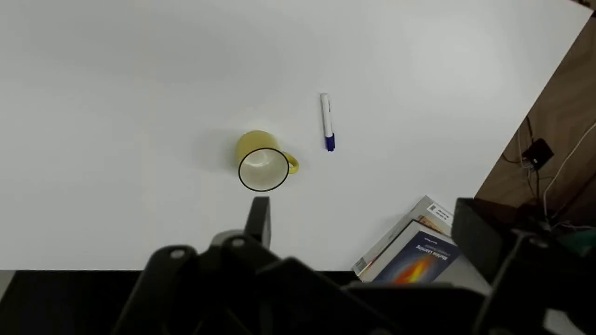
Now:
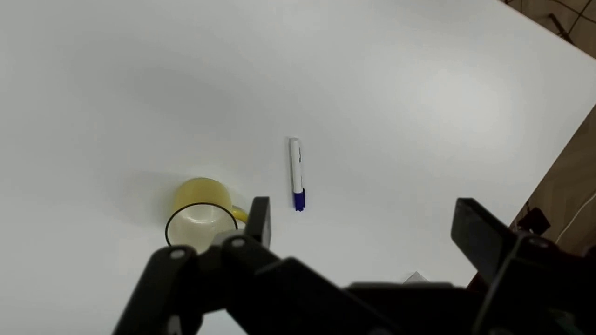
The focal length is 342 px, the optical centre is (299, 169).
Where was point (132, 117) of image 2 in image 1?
[203, 88]
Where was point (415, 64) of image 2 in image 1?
[417, 23]
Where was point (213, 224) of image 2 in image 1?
[267, 166]
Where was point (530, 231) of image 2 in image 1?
[534, 161]
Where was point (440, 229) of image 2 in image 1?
[444, 158]
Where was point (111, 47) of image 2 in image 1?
[186, 36]
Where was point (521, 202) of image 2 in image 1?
[513, 130]
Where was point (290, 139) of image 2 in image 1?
[321, 94]
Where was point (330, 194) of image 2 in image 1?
[354, 136]
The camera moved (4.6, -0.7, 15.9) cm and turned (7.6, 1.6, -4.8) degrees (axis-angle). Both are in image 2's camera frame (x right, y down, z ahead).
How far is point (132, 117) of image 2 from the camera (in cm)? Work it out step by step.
Same point in image 1: (203, 88)
Lens distortion: small
With the camera's turn undone = (203, 88) rotated by (-7.6, -1.6, 4.8) degrees = (200, 126)
Parallax in x = 200 - 132 = 68 px
Pixels from centre = 200 - 299 = -99 px
Depth = (focal length * move right - pixels from centre * move ahead) / parallax = (342 * 4.6 - (-99) * 15.9) / 68 = (1573.2 - (-1574.1)) / 68 = 3147.3 / 68 = 46.3 cm
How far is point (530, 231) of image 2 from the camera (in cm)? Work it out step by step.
Same point in image 1: (534, 161)
Lens distortion: small
With the camera's turn undone = (534, 161) rotated by (-7.6, -1.6, 4.8) degrees = (520, 225)
Parallax in x = 520 - 530 = -10 px
Pixels from centre = 520 - 299 = 221 px
Depth = (focal length * move right - pixels from centre * move ahead) / parallax = (342 * 4.6 - 221 * 15.9) / (-10) = (1573.2 - 3513.9) / (-10) = -1940.7 / (-10) = 194.1 cm
